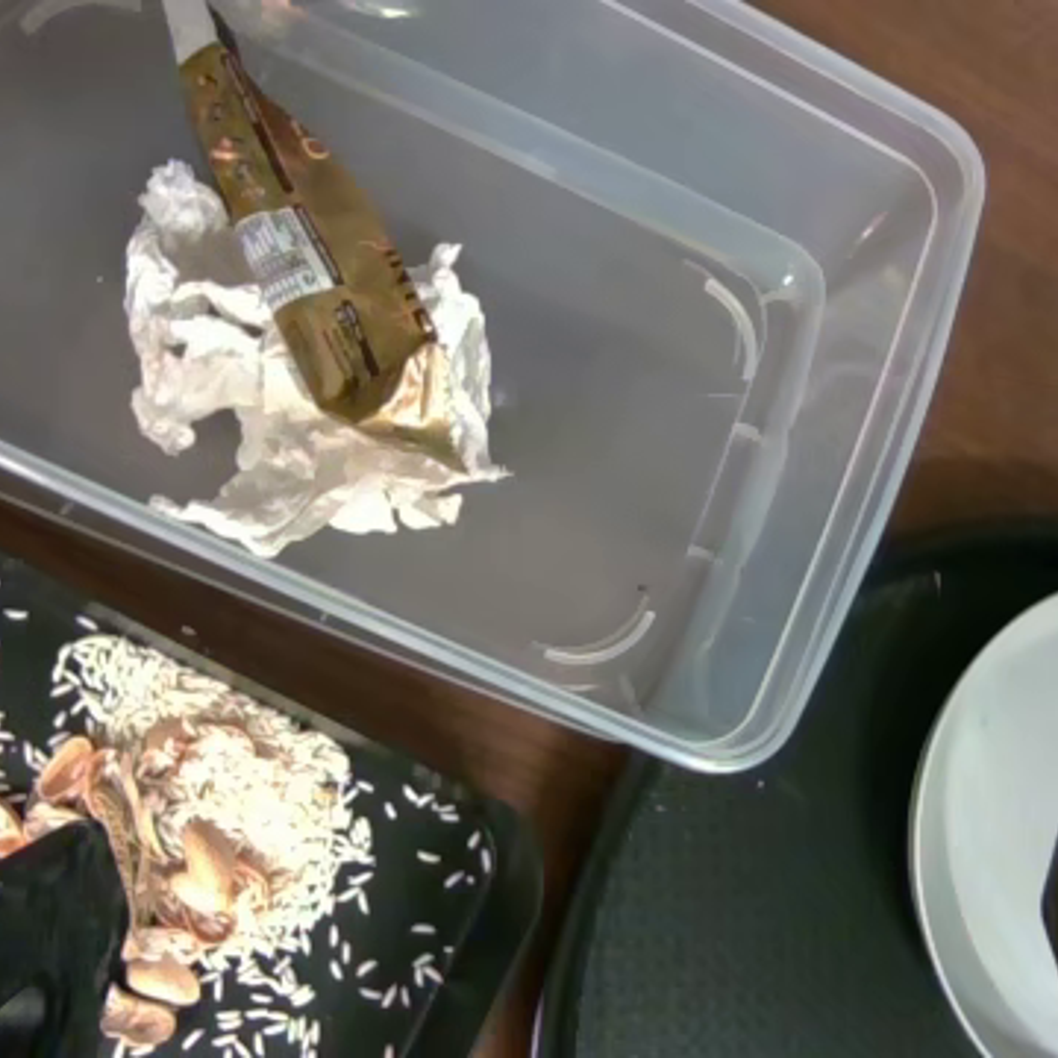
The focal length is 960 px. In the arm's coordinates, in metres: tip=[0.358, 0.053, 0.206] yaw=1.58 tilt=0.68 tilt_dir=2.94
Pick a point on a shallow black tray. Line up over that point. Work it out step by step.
Shallow black tray: at (739, 950)
Where the gripper would land: (473, 775)
Error right in the picture ≈ 0.087 m
Error up in the picture ≈ -0.055 m
Picture right, in the arm's axes = (cos(yaw), sin(yaw)) = (cos(1.58), sin(1.58)) = (-0.009, 1.000)
Picture up, in the arm's axes = (-sin(yaw), cos(yaw)) = (-1.000, -0.009)
Move = error right × picture right + error up × picture up = 0.087 × (-0.009, 1.000) + (-0.055) × (-1.000, -0.009) = (0.054, 0.087) m
Target = tip + move = (0.358, 0.053) + (0.054, 0.087) = (0.412, 0.140) m
Distance to move = √(0.054² + 0.087²) = 0.102 m
Lined up before moving (within 0.02 m)? 0.102 ≥ 0.02, so no
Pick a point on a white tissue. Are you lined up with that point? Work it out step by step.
White tissue: at (327, 474)
Where the gripper would land: (473, 775)
Error right in the picture ≈ -0.045 m
Error up in the picture ≈ 0.082 m
Picture right, in the arm's axes = (cos(yaw), sin(yaw)) = (cos(1.58), sin(1.58)) = (-0.009, 1.000)
Picture up, in the arm's axes = (-sin(yaw), cos(yaw)) = (-1.000, -0.009)
Move = error right × picture right + error up × picture up = -0.045 × (-0.009, 1.000) + 0.082 × (-1.000, -0.009) = (-0.082, -0.046) m
Target = tip + move = (0.358, 0.053) + (-0.082, -0.046) = (0.276, 0.007) m
Distance to move = √((-0.082)² + (-0.046)²) = 0.094 m
Lined up (within 0.02 m)? 0.094 ≥ 0.02, so no
